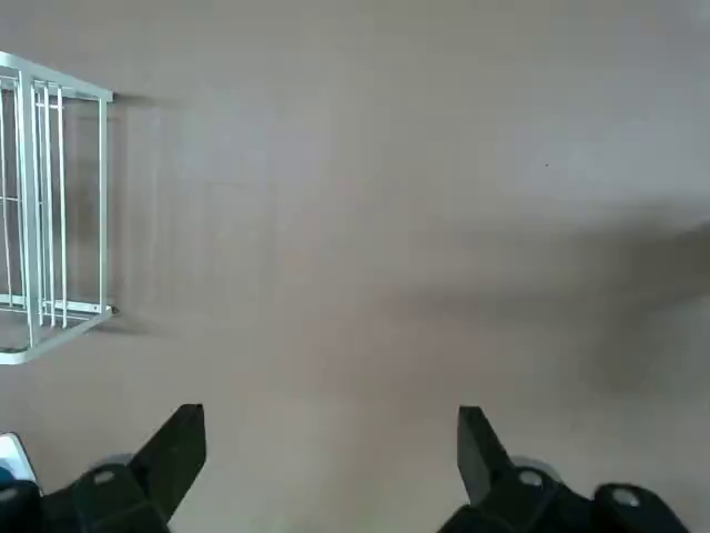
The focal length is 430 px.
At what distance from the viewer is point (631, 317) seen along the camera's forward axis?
2.047 feet

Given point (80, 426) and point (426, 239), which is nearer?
point (426, 239)

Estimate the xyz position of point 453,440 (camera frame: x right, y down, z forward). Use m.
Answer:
(0.149, 0.260, 0.666)

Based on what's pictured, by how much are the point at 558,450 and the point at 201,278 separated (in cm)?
60.5

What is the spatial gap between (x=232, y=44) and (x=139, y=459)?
1.897 feet

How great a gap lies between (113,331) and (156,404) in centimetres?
13.0

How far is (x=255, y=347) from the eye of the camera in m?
0.640

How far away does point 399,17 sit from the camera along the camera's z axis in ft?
1.804

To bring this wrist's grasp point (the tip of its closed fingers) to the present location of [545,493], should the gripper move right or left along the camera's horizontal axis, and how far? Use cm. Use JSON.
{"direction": "right", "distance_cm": 4.8}

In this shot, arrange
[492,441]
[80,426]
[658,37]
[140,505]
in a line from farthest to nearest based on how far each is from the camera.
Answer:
1. [80,426]
2. [658,37]
3. [492,441]
4. [140,505]

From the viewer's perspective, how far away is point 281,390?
0.653 metres

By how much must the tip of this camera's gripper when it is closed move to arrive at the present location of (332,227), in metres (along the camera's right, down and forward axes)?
(-0.026, -0.114, 0.448)

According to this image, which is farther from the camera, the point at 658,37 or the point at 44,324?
the point at 44,324

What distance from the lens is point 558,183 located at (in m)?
0.589

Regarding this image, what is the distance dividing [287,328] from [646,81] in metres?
0.590

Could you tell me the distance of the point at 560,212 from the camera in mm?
597

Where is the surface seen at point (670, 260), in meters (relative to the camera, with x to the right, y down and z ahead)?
(0.446, -0.017, 0.607)

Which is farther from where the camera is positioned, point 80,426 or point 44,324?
point 80,426

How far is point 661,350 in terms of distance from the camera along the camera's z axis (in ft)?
2.078

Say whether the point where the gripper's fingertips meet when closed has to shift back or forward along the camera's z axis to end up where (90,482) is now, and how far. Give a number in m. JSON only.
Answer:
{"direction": "back", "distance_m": 0.061}

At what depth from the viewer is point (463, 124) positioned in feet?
1.887

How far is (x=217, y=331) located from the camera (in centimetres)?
63.6

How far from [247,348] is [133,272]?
197 mm

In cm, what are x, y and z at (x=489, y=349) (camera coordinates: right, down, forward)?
(19.7, 11.3, 63.6)

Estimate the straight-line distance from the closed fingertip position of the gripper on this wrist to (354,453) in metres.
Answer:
0.567

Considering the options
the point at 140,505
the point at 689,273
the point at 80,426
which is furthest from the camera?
the point at 80,426

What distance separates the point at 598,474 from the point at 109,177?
0.860 meters
